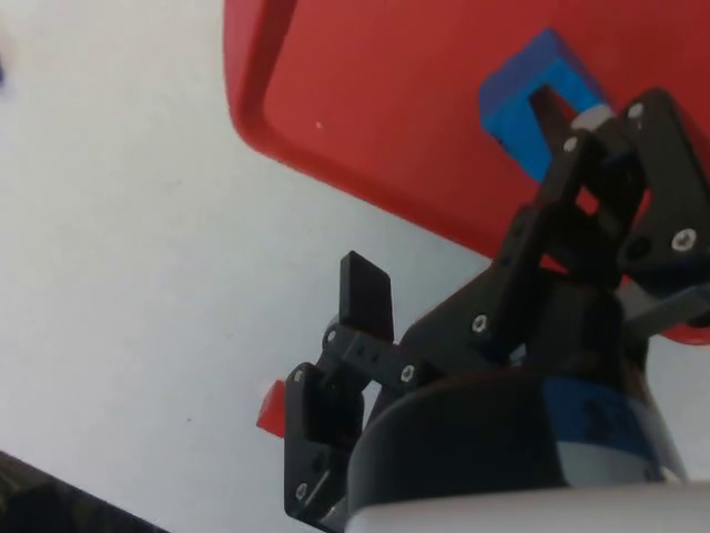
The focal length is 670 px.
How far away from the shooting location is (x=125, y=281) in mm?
506

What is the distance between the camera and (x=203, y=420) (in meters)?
0.593

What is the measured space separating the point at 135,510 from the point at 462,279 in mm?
446

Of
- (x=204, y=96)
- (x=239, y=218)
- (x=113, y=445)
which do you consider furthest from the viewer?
(x=113, y=445)

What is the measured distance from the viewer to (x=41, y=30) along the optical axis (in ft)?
1.294

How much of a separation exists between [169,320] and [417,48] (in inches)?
11.26

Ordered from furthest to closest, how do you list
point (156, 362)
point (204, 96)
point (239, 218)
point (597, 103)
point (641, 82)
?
point (156, 362)
point (239, 218)
point (204, 96)
point (641, 82)
point (597, 103)

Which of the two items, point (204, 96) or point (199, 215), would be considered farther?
point (199, 215)

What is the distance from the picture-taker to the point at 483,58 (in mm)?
364

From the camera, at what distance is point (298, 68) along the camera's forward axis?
0.381 meters

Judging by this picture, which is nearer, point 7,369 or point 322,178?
point 322,178

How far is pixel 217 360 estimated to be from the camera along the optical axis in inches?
21.45

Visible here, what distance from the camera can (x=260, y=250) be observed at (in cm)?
47.1

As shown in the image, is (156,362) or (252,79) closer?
(252,79)

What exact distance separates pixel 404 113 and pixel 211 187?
0.456ft

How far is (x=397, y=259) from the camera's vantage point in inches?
18.08

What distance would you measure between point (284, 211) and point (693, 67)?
251mm

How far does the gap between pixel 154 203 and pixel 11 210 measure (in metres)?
0.108

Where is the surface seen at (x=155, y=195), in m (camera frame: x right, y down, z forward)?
(-0.135, -0.055, 0.454)

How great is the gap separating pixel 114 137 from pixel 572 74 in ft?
0.916

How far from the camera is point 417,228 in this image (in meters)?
0.442

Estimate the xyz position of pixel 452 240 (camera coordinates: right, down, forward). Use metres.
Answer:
(0.061, -0.024, 0.431)

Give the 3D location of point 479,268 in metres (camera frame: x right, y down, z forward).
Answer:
(0.083, -0.007, 0.454)
